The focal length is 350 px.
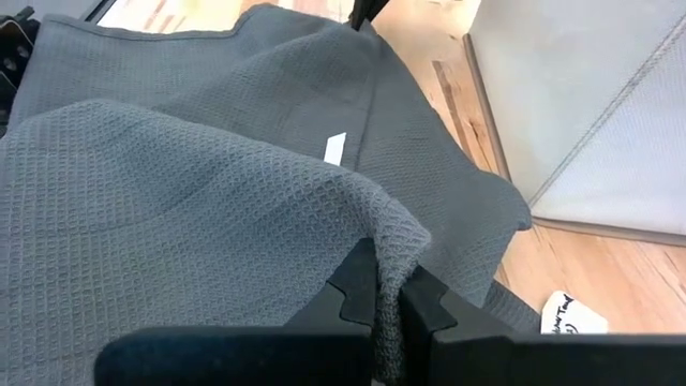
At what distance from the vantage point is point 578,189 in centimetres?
23.4

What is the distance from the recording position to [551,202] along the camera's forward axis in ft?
0.815

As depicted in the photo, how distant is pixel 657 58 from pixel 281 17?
0.303 m

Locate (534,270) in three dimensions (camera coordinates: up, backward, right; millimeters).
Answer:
(-53, -238, 131)

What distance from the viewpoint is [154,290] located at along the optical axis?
167mm

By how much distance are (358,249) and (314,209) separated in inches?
1.56

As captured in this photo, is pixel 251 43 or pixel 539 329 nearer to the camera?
pixel 539 329

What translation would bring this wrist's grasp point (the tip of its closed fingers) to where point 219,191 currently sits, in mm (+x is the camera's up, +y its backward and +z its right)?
(20, -53, -69)

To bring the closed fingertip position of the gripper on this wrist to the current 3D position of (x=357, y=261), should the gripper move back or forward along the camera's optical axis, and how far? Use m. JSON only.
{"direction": "back", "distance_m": 0.021}

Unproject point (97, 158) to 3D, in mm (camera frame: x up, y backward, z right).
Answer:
(19, -183, -132)

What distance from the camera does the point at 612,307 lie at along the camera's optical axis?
8.97 inches

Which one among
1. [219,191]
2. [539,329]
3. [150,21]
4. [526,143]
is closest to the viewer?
[219,191]

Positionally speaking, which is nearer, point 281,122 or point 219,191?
point 219,191

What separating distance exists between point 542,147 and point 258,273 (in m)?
0.213

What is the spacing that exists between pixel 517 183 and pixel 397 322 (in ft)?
0.791

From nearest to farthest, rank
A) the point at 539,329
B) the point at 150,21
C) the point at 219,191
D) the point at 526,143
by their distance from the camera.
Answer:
the point at 219,191
the point at 539,329
the point at 526,143
the point at 150,21

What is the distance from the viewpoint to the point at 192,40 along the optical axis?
33.4cm

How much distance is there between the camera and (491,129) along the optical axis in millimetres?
326

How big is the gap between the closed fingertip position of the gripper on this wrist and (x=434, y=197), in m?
0.159

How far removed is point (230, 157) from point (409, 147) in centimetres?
16.9

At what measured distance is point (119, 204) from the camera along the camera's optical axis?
0.584 feet

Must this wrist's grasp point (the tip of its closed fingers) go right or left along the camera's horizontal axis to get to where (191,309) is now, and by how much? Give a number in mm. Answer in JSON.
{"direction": "left", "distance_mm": 83}

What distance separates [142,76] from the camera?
1.009 ft

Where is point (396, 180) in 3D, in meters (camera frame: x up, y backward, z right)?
(0.010, -0.263, 0.039)

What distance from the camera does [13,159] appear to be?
16.9 cm

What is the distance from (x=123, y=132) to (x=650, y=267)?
35.8 centimetres

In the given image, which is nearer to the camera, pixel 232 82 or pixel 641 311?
pixel 641 311
